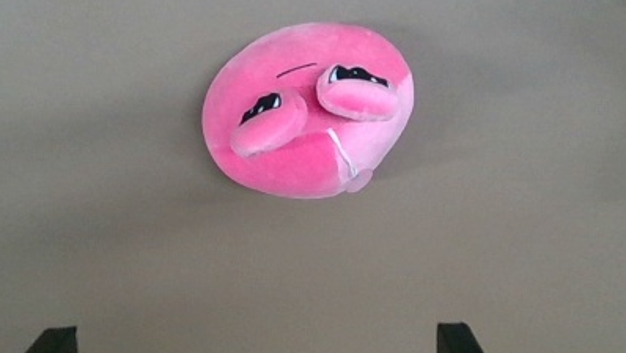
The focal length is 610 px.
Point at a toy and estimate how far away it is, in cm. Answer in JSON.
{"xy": [310, 104], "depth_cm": 46.3}
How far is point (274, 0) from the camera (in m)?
0.60
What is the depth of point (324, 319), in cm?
66.1
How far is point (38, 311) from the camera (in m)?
0.66
